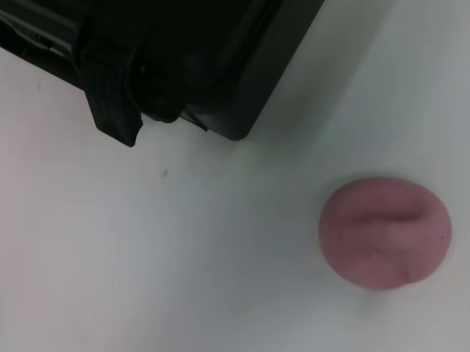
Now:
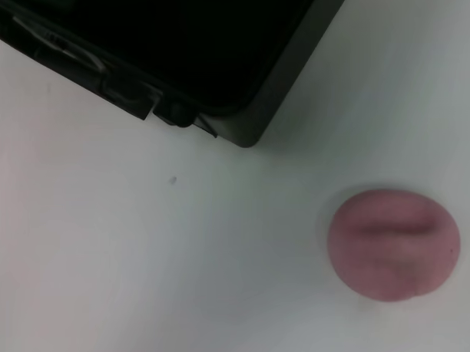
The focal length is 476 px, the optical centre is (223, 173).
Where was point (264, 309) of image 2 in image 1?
[258, 301]
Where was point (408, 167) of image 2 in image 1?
[398, 156]
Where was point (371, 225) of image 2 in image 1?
[361, 215]
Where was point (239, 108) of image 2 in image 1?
[223, 100]
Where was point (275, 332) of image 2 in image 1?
[269, 324]
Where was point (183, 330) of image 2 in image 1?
[178, 325]
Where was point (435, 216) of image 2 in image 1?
[425, 204]
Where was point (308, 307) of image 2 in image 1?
[302, 298]
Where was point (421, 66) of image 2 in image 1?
[408, 54]
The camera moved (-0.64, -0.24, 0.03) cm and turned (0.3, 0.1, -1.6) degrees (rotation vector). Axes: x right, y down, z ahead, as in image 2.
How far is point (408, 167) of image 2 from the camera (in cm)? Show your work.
In image 1: (398, 156)
Lens distortion: small
Without the rotation = (398, 156) rotated by (-0.3, -0.1, 1.6) degrees = (397, 163)
Parallax in x = 397 - 408 = -11 px
Pixels from centre = 397 - 223 = 174 px
Depth = (focal length * move right - pixels from centre * move ahead) / parallax = (476 * (-0.64) - 174 * 0.03) / (-11) = (-304.64 - 5.22) / (-11) = -309.86 / (-11) = 28.2 cm
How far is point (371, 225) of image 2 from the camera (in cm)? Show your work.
In image 1: (361, 215)
Lens distortion: small
Without the rotation = (361, 215) rotated by (-0.3, -0.1, 1.6) degrees = (359, 221)
Parallax in x = 359 - 371 = -12 px
Pixels from centre = 359 - 223 = 136 px
Depth = (focal length * move right - pixels from centre * move ahead) / parallax = (476 * (-0.64) - 136 * 0.03) / (-12) = (-304.64 - 4.08) / (-12) = -308.72 / (-12) = 25.7 cm
